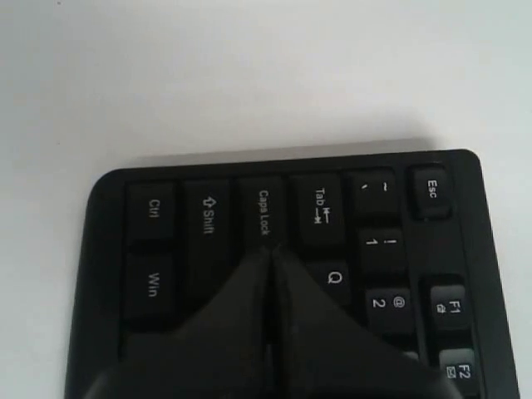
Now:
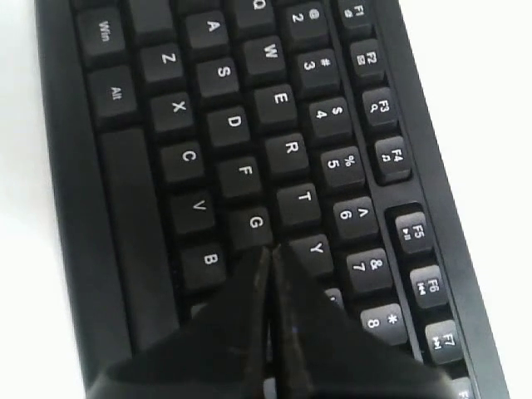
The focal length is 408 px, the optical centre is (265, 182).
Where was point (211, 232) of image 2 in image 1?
out of view
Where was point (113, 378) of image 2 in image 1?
on the gripper
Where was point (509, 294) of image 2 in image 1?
out of view
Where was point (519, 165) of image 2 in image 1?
out of view
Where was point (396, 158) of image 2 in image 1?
out of view
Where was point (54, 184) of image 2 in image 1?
out of view
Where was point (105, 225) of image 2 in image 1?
out of view
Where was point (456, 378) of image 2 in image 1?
out of view
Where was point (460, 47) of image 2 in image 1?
out of view
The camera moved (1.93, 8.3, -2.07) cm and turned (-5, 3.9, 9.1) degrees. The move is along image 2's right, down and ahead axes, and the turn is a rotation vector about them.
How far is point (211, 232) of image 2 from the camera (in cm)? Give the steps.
Match in image 1: out of view, so can't triangulate
Estimated depth ≈ 14.6 cm
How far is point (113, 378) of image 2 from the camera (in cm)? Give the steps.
Match in image 1: it moves with the camera, so can't triangulate
Estimated depth ≈ 5.5 cm
